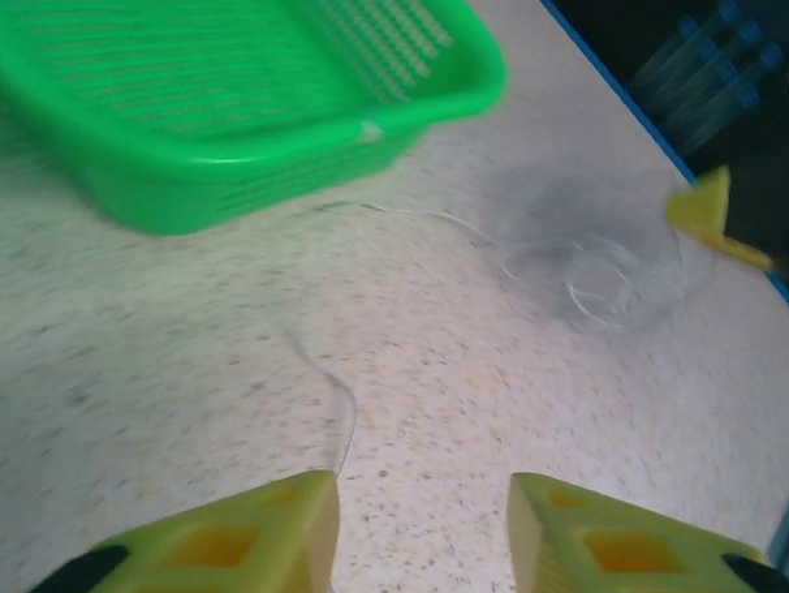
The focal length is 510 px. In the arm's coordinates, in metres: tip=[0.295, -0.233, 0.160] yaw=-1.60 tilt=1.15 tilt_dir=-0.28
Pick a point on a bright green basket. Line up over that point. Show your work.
Bright green basket: pixel (198, 114)
Going straight down, the gripper lands at: (246, 583)
Error right in the image ≈ -0.078 m
Error up in the image ≈ 0.240 m
Image right, in the arm's axes = (cos(yaw), sin(yaw)) = (cos(-1.60), sin(-1.60)) = (-0.029, -1.000)
Image up, in the arm's axes = (-sin(yaw), cos(yaw)) = (1.000, -0.029)
Move = error right * image right + error up * image up = -0.078 * (-0.029, -1.000) + 0.240 * (1.000, -0.029) = (0.242, 0.071) m
New position = tip + move = (0.295, -0.233) + (0.242, 0.071) = (0.537, -0.162) m
Distance to move = sqrt(0.242^2 + 0.071^2) = 0.252 m
Lined up to begin with (within 0.02 m)? 0.252 >= 0.02, so no
